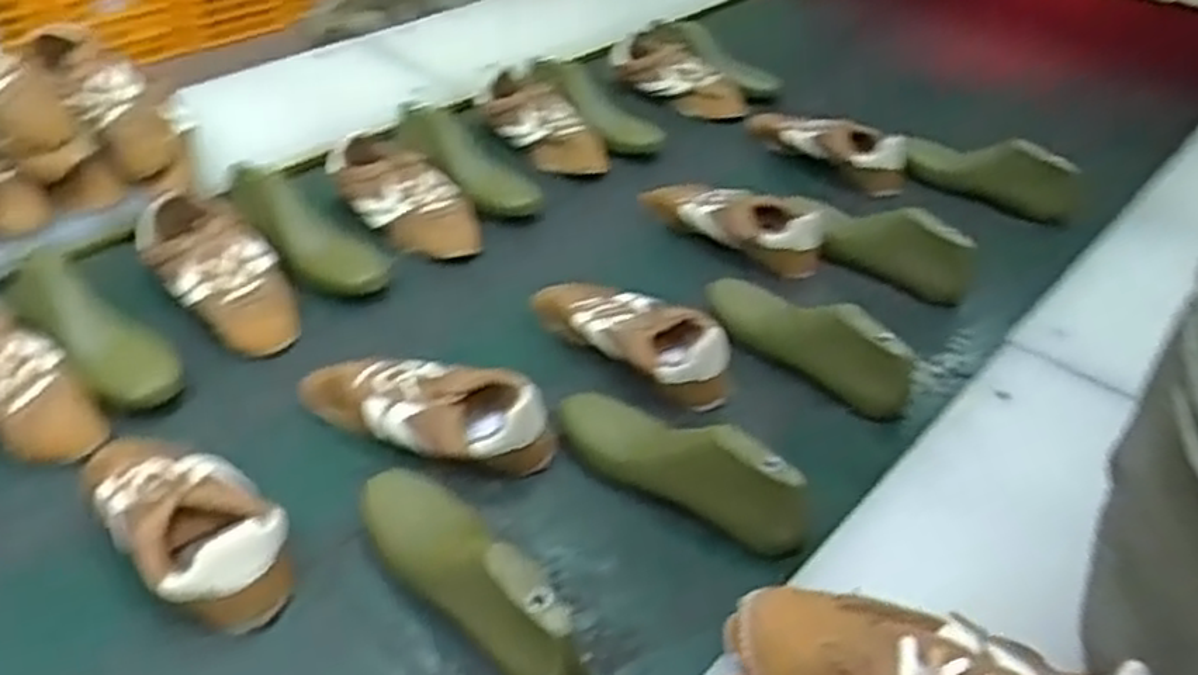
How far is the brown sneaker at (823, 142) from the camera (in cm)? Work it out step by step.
Edges: (746, 122), (904, 171)
Physical size parallel to the image plane: about 24.2 cm
Apparent size = sqrt((904 - 746)^2 + (171 - 122)^2) = 165 px
Focal length: about 990 px
Distance from the camera = focal length * physical size / apparent size = 990 * 24.2 / 165 = 145.2 cm
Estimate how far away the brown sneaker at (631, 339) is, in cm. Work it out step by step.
Edges: (536, 291), (727, 399)
Physical size parallel to the image plane: about 23.0 cm
Apparent size = sqrt((727 - 536)^2 + (399 - 291)^2) = 219 px
Distance from the camera = focal length * physical size / apparent size = 990 * 23.0 / 219 = 104.0 cm
